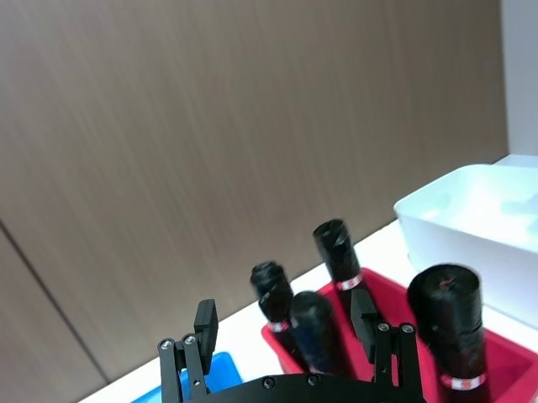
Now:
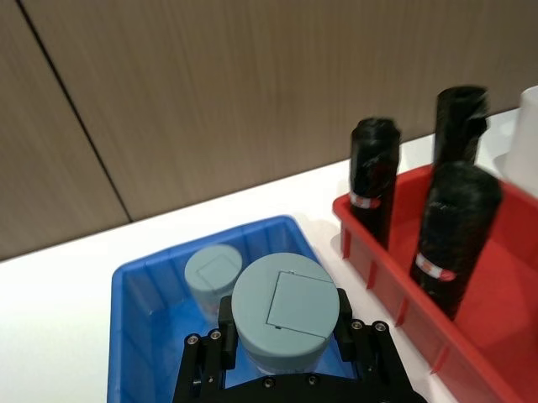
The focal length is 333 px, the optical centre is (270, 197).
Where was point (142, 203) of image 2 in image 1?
[117, 363]
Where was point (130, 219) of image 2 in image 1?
[108, 381]
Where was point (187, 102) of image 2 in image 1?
[142, 271]
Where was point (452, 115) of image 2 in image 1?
[325, 245]
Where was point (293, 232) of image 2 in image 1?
[229, 363]
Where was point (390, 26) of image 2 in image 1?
[289, 178]
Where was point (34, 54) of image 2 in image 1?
[21, 266]
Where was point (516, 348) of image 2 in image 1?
out of view
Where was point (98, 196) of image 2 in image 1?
[77, 366]
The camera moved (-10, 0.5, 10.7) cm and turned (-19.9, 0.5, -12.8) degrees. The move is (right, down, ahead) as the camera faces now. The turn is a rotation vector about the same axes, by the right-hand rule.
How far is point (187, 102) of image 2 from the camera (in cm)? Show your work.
Match in image 1: (142, 271)
Lens distortion: small
Corrected for the turn = (142, 271) rotated by (19.9, -0.5, 12.8) degrees = (139, 124)
Parallax in x = 139 - 187 = -48 px
Pixels from centre = 139 - 270 = -131 px
Depth = (focal length * move right - pixels from centre * move ahead) / parallax = (333 * (-10) - (-131) * 10.7) / (-48) = (-3330 - (-1401.7)) / (-48) = -1928.3 / (-48) = 40.2 cm
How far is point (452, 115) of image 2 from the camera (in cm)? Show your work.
Match in image 1: (325, 245)
Lens distortion: small
Corrected for the turn = (325, 245) rotated by (19.9, -0.5, 12.8) degrees = (323, 140)
Parallax in x = 323 - 452 = -129 px
Pixels from centre = 323 - 270 = 53 px
Depth = (focal length * move right - pixels from centre * move ahead) / parallax = (333 * (-10) - 53 * 10.7) / (-129) = (-3330 - 567.1) / (-129) = -3897.1 / (-129) = 30.2 cm
